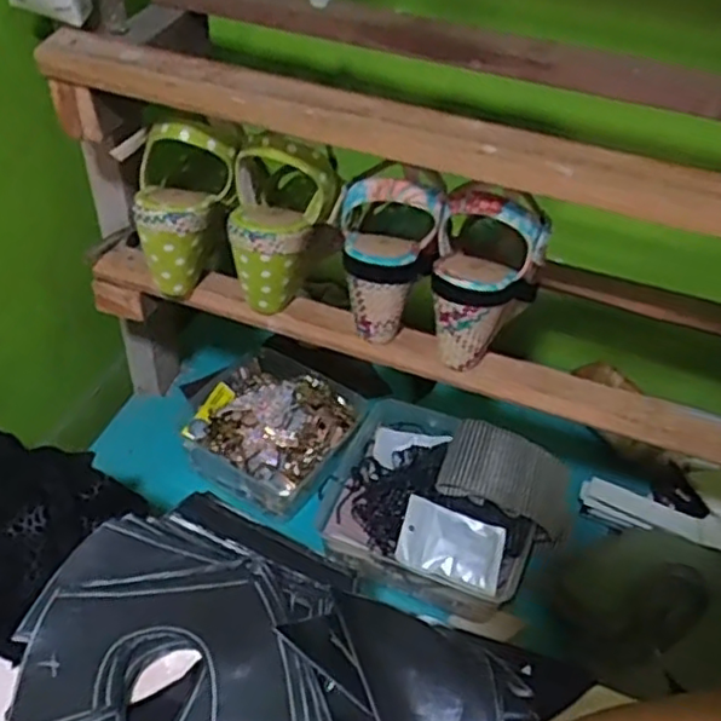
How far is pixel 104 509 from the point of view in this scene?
0.589m

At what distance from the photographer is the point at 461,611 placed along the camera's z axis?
71.3cm

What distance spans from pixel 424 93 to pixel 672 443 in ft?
1.502

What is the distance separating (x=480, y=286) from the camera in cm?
54.0

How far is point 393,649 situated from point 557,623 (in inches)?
9.70

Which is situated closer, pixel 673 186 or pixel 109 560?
pixel 673 186

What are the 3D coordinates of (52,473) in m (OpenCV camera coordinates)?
(-0.241, 0.088, 0.590)

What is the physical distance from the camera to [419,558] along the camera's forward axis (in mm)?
689

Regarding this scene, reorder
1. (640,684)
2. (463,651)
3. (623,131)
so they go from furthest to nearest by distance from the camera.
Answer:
1. (623,131)
2. (640,684)
3. (463,651)

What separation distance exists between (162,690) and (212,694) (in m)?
0.046

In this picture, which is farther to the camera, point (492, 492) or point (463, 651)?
point (492, 492)

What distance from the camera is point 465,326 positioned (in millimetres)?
569

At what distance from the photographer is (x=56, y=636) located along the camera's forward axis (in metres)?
0.520

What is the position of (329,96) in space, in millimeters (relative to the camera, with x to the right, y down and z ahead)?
(-21, -182, 519)

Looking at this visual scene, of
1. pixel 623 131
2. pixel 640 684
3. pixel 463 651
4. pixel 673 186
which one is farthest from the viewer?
pixel 623 131

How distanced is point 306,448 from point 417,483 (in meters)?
0.120

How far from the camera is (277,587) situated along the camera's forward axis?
0.556 m

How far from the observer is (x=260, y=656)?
0.516 m

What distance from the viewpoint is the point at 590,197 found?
484 millimetres

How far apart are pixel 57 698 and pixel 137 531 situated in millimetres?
126

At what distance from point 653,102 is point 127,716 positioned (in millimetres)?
594

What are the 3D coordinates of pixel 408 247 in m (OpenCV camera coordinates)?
(0.037, -0.088, 0.586)

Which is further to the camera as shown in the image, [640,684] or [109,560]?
[640,684]
